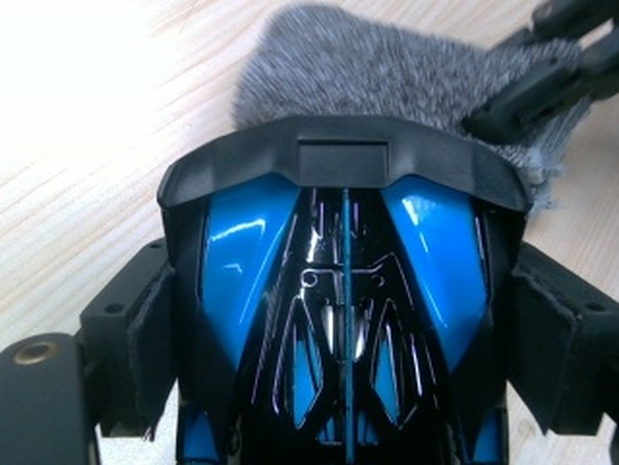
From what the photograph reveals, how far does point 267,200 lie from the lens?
7.5 cm

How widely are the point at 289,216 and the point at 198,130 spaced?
14.4cm

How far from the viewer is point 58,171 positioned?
18.2cm

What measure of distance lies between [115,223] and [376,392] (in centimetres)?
13.8

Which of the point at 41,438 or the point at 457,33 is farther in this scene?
the point at 457,33

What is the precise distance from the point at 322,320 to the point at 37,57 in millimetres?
232

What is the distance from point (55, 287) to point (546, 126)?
0.20 m

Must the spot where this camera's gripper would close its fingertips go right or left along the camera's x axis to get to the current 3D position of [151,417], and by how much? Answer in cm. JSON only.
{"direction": "left", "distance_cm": 3.2}

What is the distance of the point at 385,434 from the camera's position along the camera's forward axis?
7.5 centimetres

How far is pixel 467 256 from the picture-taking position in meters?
0.07

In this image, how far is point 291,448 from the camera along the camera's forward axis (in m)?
0.07

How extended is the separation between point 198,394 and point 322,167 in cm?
4.7

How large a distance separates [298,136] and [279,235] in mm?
18

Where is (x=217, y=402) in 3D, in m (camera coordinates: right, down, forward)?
(-0.017, 0.031, 0.075)

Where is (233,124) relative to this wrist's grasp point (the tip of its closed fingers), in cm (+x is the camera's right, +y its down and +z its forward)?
(-4.3, -6.0, 9.2)

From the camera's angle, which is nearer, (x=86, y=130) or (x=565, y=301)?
(x=565, y=301)

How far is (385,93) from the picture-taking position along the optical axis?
7.23 inches

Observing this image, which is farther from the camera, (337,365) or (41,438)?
(337,365)

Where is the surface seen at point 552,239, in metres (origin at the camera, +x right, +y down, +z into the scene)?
(0.108, 0.003, 0.191)

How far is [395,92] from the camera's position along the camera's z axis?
0.18m

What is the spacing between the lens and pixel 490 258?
0.08m

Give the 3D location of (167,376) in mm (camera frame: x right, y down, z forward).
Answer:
(-27, 27, 77)

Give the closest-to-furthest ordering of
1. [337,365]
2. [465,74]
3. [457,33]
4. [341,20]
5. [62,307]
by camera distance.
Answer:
[337,365], [62,307], [465,74], [341,20], [457,33]

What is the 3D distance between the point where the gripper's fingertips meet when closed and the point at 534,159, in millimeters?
112

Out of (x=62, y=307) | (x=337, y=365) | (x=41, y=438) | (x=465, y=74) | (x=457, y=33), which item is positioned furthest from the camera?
(x=457, y=33)

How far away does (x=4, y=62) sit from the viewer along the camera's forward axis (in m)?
0.21

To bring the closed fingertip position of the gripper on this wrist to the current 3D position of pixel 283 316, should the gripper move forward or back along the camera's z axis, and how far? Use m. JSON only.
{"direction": "back", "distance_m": 0.039}
